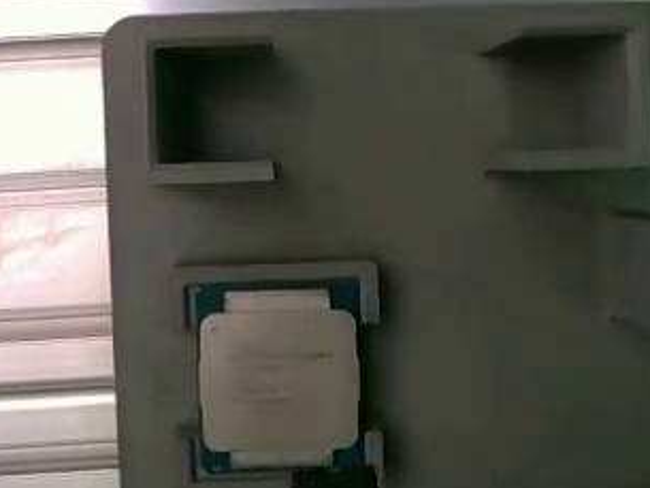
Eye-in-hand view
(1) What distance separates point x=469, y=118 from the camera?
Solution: Approximately 24.4 centimeters
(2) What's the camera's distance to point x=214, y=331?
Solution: Approximately 23.0 centimeters
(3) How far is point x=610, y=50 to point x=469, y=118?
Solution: Approximately 4.4 centimeters
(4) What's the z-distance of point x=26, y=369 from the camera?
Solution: Approximately 24.9 centimeters
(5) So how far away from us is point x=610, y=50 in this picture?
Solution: Approximately 21.7 centimeters
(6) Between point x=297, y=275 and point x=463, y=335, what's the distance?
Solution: Approximately 5.4 centimeters
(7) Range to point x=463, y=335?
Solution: Approximately 25.1 centimeters
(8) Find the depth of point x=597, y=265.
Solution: Approximately 25.1 centimeters
